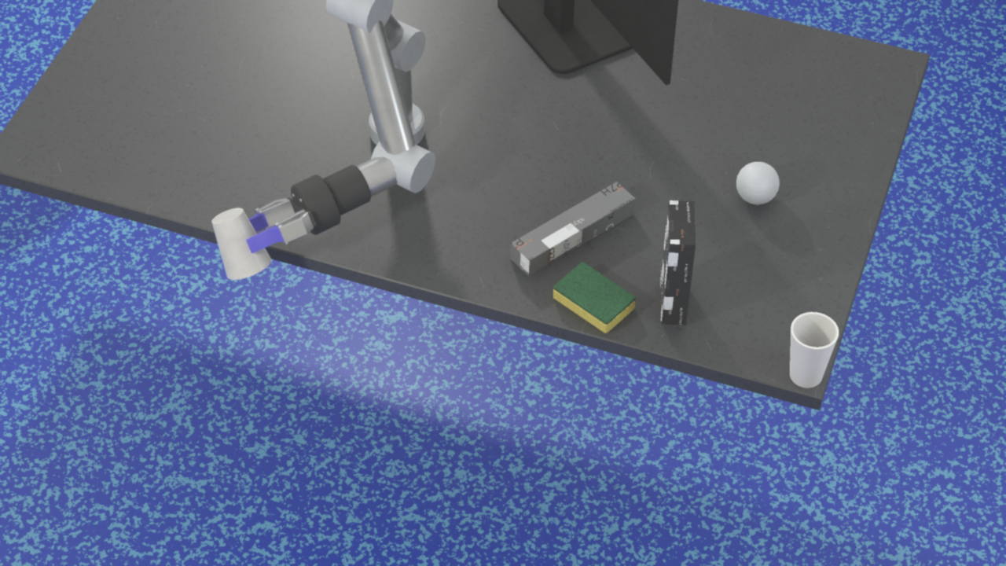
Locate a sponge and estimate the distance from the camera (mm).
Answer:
(594, 297), 3090 mm

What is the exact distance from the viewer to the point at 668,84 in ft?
10.738

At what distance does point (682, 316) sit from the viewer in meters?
3.076

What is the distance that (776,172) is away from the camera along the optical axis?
3300 mm

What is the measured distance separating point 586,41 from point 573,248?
461mm

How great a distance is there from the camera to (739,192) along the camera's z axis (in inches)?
127.14

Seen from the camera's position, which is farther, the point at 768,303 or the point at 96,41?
the point at 96,41

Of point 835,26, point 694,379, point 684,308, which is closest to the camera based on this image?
point 684,308

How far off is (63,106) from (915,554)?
1685 mm

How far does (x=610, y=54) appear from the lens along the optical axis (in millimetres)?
3462

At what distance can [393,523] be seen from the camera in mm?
3759

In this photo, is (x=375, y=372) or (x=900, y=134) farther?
(x=375, y=372)

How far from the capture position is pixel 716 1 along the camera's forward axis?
184.74 inches

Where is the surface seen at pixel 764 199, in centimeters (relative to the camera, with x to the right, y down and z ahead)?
(40.5, -13.0, 321.8)

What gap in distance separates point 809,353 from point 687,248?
0.228m

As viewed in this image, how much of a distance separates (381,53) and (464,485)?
41.20 inches

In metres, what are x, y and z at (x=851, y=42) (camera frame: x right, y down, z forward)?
(0.587, -0.406, 3.501)

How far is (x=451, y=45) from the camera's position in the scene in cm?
348.3
